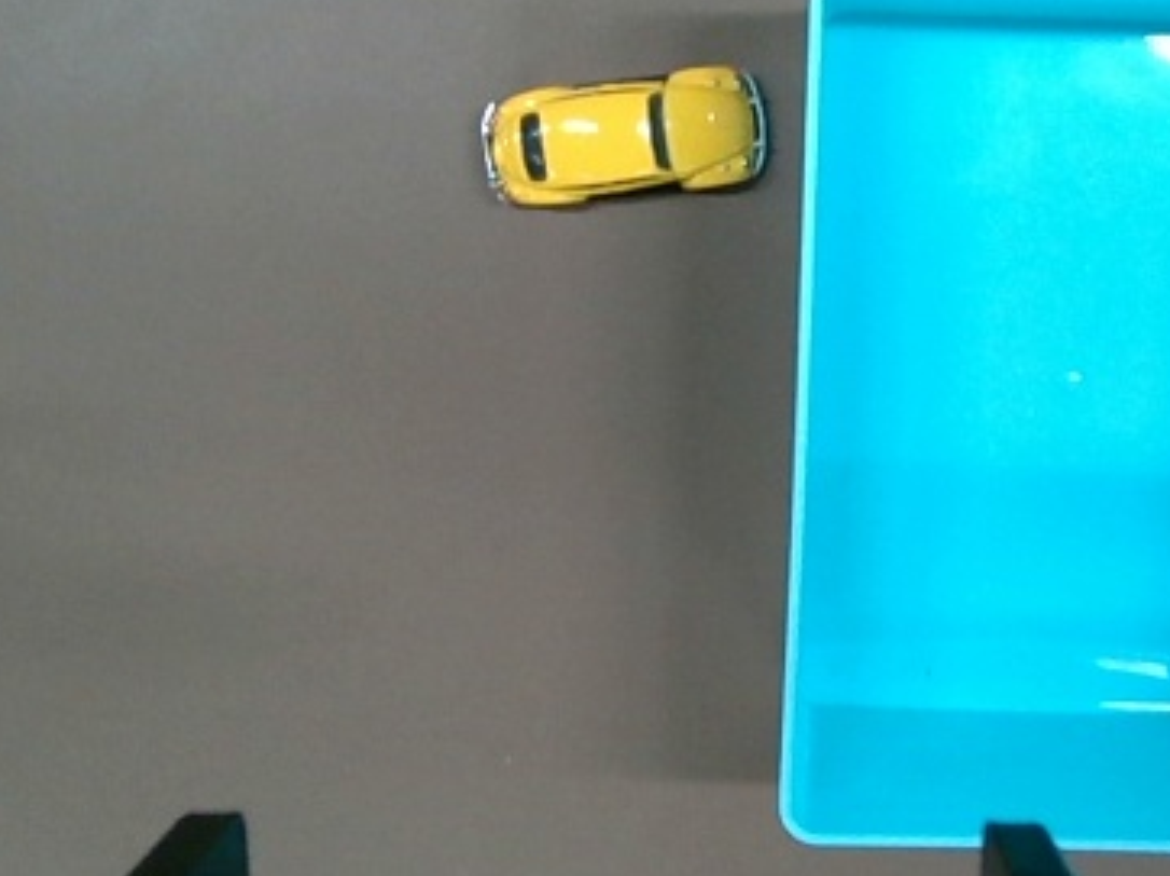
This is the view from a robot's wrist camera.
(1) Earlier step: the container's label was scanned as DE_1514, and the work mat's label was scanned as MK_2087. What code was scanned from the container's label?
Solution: The container's label was scanned as DE_1514.
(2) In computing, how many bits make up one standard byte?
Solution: One standard byte is made up of eight bits.
(3) Width across the car near 622,137, please. Write numbers in words.
Solution: Forty-two millimetres.
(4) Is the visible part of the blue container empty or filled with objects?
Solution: The visible part of the blue container is empty.
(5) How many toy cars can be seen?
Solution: There is one toy car.
(6) What's the biggest dimension of the car near 622,137? Write numbers in words.
Solution: One hundred thirteen millimetres.
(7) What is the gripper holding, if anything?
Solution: The gripper is not holding anything.
